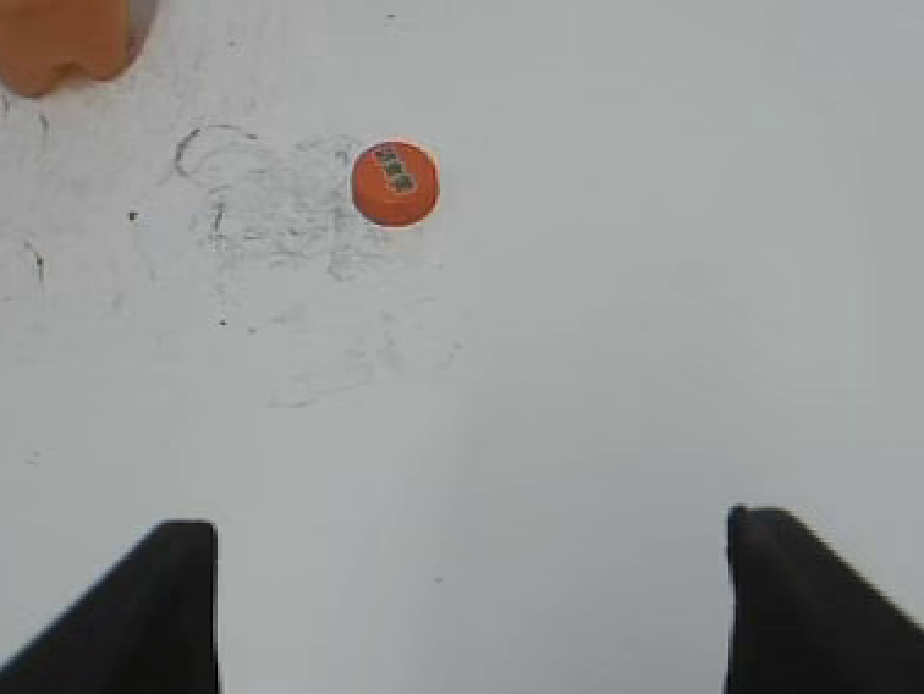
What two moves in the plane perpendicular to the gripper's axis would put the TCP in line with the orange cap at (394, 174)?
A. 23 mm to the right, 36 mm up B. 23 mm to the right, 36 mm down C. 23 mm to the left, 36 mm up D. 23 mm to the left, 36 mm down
D. 23 mm to the left, 36 mm down
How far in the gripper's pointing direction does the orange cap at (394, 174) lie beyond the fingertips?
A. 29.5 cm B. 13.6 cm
A. 29.5 cm
